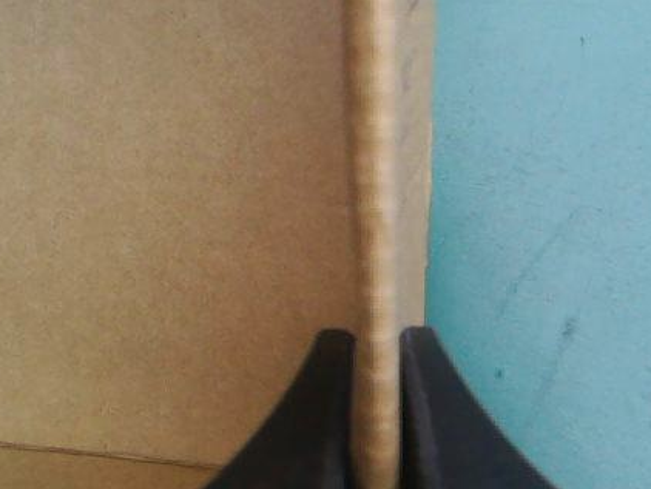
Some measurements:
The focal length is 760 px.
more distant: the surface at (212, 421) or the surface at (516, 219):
The surface at (516, 219)
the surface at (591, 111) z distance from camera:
36.6 centimeters
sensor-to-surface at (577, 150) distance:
36.5 centimeters
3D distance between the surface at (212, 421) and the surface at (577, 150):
24.4 centimeters
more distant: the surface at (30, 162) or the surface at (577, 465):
The surface at (577, 465)
